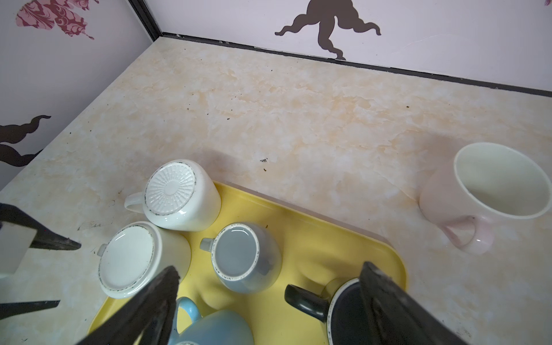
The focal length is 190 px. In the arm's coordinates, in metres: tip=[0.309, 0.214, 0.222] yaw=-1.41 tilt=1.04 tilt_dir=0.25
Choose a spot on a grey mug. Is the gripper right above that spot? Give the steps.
Grey mug: at (238, 253)
Where the gripper would land: (288, 288)
Offset right in the image ≈ -0.048 m
Offset up in the image ≈ 0.028 m
Image right, in the arm's axes = (cos(yaw), sin(yaw)) = (cos(-1.41), sin(-1.41)) = (0.160, -0.987)
Image up, in the arm's axes = (-sin(yaw), cos(yaw)) = (0.987, 0.160)
Move = offset right × image right + offset up × image up = -0.048 × (0.160, -0.987) + 0.028 × (0.987, 0.160) = (0.020, 0.052) m
Goal = tip + move = (0.309, 0.214) + (0.020, 0.052) = (0.329, 0.266) m
Length of the move = √(0.020² + 0.052²) = 0.056 m
Lined up (within 0.02 m)? 0.056 ≥ 0.02, so no
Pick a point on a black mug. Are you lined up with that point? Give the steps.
Black mug: at (343, 314)
Where the gripper would land: (288, 288)
Offset right in the image ≈ 0.050 m
Offset up in the image ≈ -0.018 m
Image right, in the arm's axes = (cos(yaw), sin(yaw)) = (cos(-1.41), sin(-1.41)) = (0.160, -0.987)
Image up, in the arm's axes = (-sin(yaw), cos(yaw)) = (0.987, 0.160)
Move = offset right × image right + offset up × image up = 0.050 × (0.160, -0.987) + (-0.018) × (0.987, 0.160) = (-0.010, -0.052) m
Goal = tip + move = (0.309, 0.214) + (-0.010, -0.052) = (0.299, 0.162) m
Length of the move = √((-0.010)² + (-0.052)²) = 0.053 m
Lined up (within 0.02 m)? 0.053 ≥ 0.02, so no
